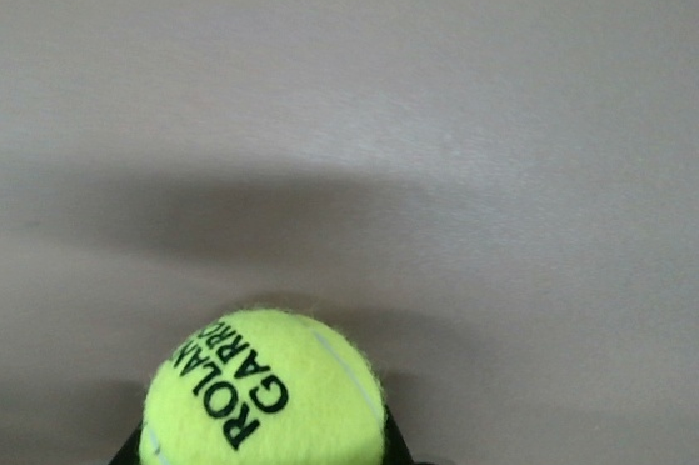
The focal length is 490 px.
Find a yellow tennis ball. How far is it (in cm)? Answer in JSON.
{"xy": [264, 445], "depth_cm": 10.3}
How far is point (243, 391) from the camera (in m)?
0.107
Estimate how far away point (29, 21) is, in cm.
16.8
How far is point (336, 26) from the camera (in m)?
0.162
